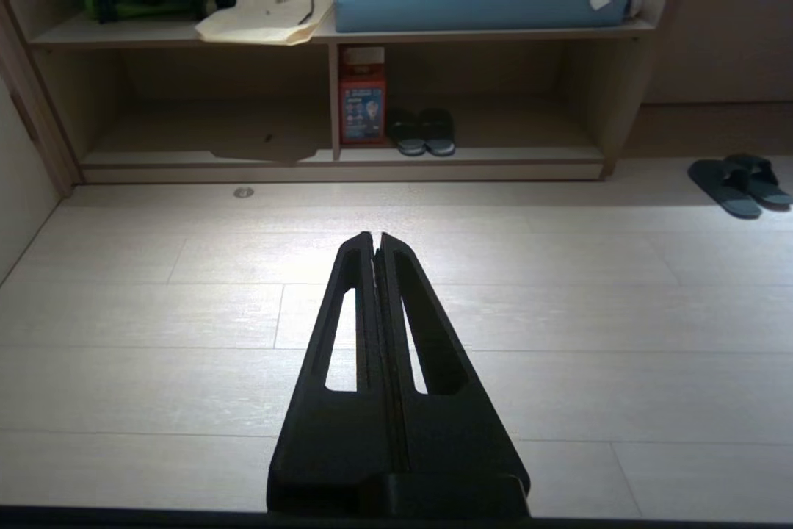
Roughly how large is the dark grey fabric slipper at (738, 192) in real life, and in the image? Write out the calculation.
Real span ≈ 23.5 cm
Edge pixels: (702, 160), (761, 212)
Apparent span = √((761 - 702)² + (212 - 160)²) = 79 px
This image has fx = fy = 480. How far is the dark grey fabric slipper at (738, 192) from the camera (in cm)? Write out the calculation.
Distance = focal length · real span / apparent span = 480 · 23.5 / 79 = 142.8 cm
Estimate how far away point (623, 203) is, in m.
1.33
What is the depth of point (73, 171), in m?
1.46
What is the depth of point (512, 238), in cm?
123.6
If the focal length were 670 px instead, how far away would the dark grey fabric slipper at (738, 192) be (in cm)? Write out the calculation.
Distance = focal length · real span / apparent span = 670 · 23.5 / 79 = 199.3 cm
